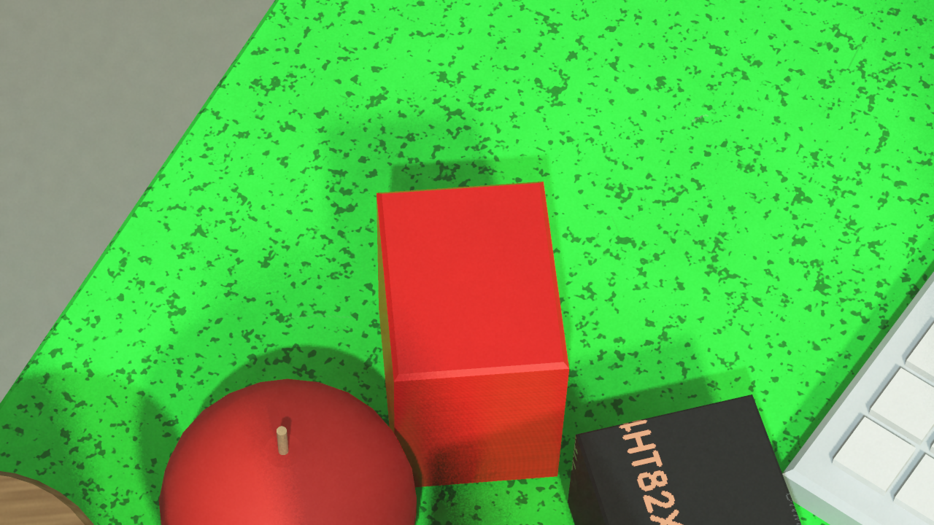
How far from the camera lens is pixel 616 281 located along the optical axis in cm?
70.1

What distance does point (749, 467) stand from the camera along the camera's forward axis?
624 millimetres

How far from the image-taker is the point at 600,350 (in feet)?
2.258

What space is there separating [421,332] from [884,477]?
132 millimetres

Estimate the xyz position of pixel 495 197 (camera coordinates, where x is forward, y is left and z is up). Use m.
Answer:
(0.642, -0.007, 0.017)

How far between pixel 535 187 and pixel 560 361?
2.09 inches

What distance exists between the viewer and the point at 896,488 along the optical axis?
651 mm

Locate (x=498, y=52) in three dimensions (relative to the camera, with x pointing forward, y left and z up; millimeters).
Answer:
(744, -9, 64)

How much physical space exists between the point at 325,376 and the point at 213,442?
8.0 centimetres

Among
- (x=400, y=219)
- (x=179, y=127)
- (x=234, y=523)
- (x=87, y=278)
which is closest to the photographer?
(x=234, y=523)

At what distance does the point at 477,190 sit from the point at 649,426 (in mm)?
76

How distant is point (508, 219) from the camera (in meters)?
0.638

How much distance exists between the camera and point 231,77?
737 millimetres

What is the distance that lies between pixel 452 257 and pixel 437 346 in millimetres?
27

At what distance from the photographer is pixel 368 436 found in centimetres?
61.1

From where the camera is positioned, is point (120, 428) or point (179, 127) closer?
point (120, 428)

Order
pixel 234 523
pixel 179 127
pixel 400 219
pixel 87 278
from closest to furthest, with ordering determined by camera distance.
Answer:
pixel 234 523
pixel 400 219
pixel 87 278
pixel 179 127

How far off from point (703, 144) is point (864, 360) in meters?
0.085

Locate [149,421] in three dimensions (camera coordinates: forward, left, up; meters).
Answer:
(0.673, 0.087, -0.044)

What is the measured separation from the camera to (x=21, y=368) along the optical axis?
168.7 centimetres

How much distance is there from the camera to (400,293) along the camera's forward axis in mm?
625
